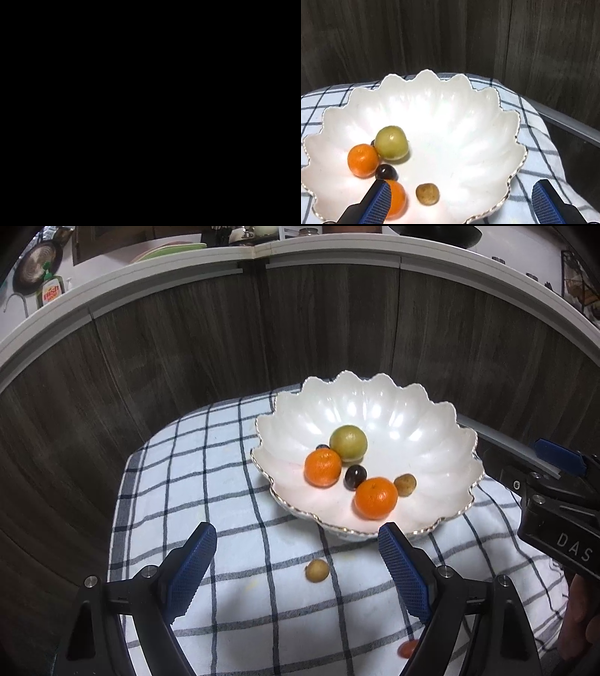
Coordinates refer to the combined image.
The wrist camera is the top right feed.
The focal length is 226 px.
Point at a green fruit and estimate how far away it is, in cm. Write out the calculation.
Position in the image: (392, 142)
Opposite edges: (383, 128), (399, 161)
Apparent size = √((399 - 383)² + (161 - 128)²) = 37 px
Real size ≈ 4.8 cm
Depth = focal length × real size / apparent size = 226 × 4.8 / 37 = 29.3 cm
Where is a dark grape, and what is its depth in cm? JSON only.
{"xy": [386, 172], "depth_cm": 26.3}
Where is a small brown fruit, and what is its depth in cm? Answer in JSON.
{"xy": [427, 194], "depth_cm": 24.3}
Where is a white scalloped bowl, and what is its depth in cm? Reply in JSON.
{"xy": [476, 124], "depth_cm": 33.5}
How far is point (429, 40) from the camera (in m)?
0.623
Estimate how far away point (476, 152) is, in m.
0.313
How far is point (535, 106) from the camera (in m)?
0.503
